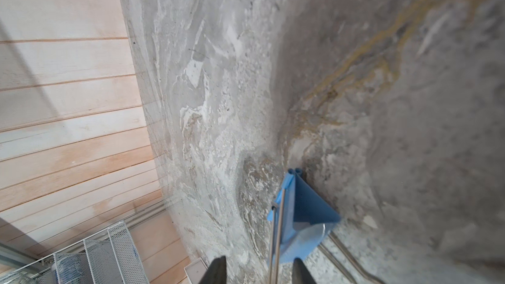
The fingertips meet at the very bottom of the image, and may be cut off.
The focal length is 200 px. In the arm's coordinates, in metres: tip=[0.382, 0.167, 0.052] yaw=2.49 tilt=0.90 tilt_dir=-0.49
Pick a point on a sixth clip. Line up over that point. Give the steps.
Sixth clip: at (307, 205)
Going straight down, the gripper lands at: (287, 245)
Offset right in the picture: about -0.001 m
Offset up in the picture: about 0.019 m
Picture right, in the arm's axes = (cos(yaw), sin(yaw)) = (cos(2.49), sin(2.49)) = (-0.795, 0.606)
Picture up, in the arm's axes = (-sin(yaw), cos(yaw)) = (-0.606, -0.795)
Move = offset right * picture right + offset up * picture up = -0.001 * (-0.795, 0.606) + 0.019 * (-0.606, -0.795) = (-0.011, -0.016) m
Goal = tip + move = (0.382, 0.167) + (-0.011, -0.016) = (0.371, 0.151) m
Distance to move = sqrt((-0.011)^2 + (-0.016)^2) = 0.019 m
Lined up already (within 0.02 m)? 0.019 < 0.02, so yes
